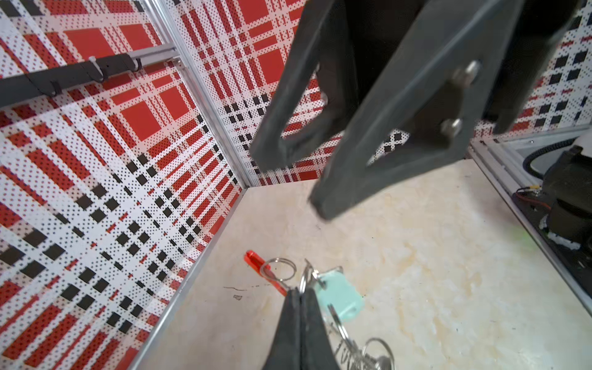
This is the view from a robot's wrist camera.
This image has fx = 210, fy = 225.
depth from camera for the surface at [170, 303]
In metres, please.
0.503 metres

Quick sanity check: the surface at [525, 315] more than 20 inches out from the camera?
No

